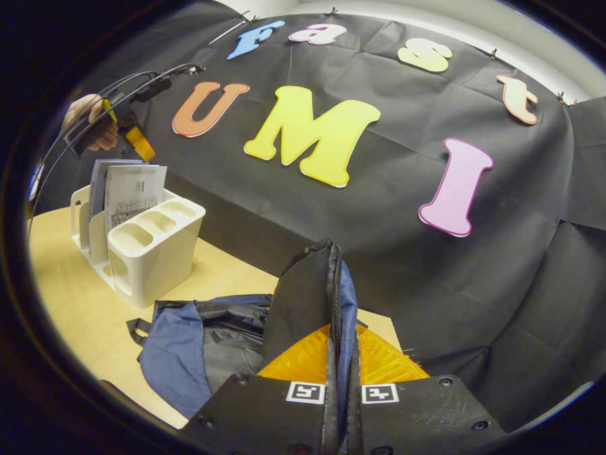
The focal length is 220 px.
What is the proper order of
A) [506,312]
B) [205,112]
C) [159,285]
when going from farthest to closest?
[205,112] > [506,312] > [159,285]

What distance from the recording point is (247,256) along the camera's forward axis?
70.6 cm

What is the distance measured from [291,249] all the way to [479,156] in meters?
0.624

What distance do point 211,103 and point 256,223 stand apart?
1.942 ft

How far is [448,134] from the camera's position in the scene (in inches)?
19.20

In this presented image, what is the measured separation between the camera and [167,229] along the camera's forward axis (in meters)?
0.407

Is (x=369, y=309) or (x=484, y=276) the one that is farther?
(x=369, y=309)

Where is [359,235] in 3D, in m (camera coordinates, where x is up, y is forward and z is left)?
(-0.022, 0.580, -0.151)

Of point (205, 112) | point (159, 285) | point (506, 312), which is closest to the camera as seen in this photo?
point (159, 285)

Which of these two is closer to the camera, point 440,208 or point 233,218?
point 440,208

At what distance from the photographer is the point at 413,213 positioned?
0.523m

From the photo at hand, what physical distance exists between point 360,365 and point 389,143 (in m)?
0.612

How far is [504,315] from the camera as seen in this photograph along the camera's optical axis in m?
0.418

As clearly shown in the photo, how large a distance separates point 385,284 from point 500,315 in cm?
41.9

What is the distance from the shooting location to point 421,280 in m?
0.544

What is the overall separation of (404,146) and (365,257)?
0.372m

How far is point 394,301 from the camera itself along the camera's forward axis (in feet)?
1.933

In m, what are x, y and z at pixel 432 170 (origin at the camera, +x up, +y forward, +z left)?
(0.183, 0.501, -0.335)

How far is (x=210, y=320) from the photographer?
36.5 centimetres

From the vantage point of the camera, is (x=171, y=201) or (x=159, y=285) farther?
(x=171, y=201)

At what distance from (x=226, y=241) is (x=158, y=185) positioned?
329mm

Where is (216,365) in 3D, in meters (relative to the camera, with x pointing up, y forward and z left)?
(-0.243, 0.269, 0.155)

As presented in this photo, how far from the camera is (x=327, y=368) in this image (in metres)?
0.079
